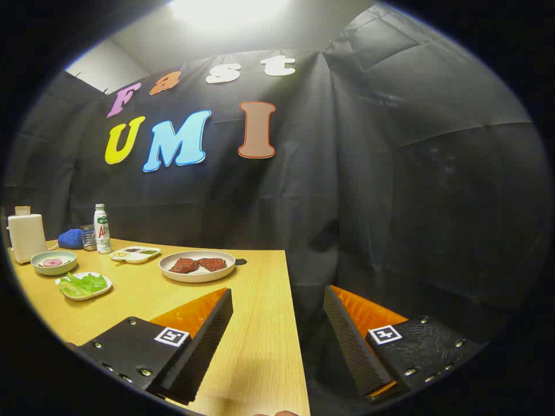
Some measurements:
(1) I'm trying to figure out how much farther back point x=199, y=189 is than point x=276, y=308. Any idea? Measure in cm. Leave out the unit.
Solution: 42.3
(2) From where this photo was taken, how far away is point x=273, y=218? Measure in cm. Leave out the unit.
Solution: 66.6
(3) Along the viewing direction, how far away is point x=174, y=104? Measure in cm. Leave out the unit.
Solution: 69.5
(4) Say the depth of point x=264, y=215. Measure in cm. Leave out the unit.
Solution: 67.4
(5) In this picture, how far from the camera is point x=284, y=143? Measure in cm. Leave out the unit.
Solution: 67.0
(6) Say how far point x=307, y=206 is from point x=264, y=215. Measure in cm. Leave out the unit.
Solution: 15.6
